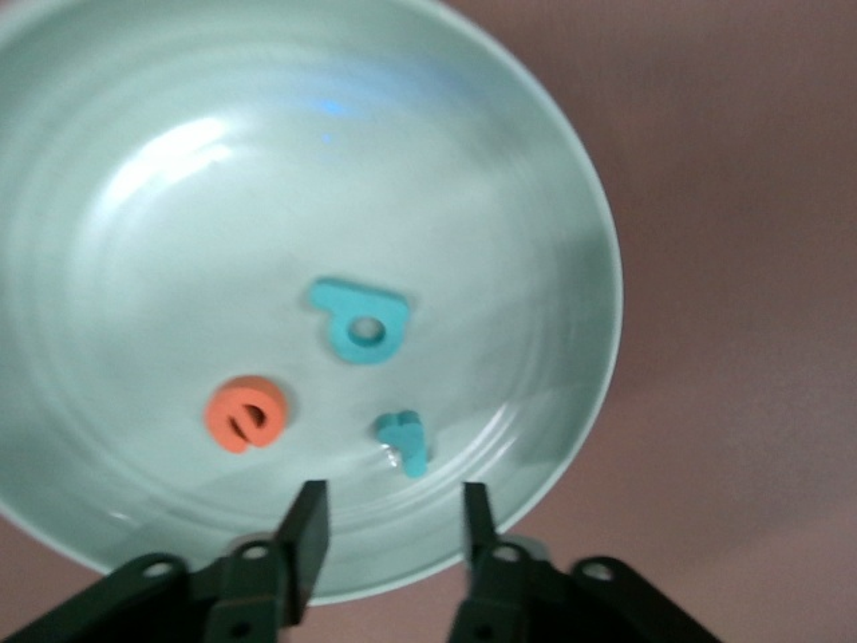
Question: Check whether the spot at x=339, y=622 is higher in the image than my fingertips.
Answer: No.

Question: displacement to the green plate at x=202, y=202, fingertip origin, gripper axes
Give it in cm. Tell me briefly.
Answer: Estimate: 5.5cm to the left, 9.6cm up and 0.4cm back.

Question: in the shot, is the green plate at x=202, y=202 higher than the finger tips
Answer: Yes.

